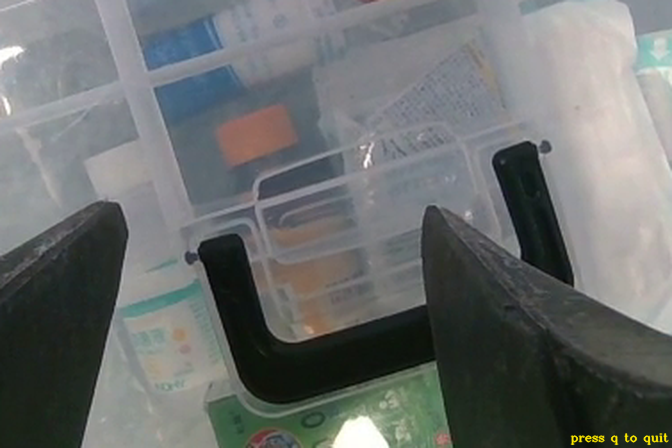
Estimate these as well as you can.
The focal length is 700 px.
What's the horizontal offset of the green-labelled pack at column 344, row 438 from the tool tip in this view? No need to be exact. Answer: right: 1cm
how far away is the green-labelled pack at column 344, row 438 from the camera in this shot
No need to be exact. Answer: around 16cm
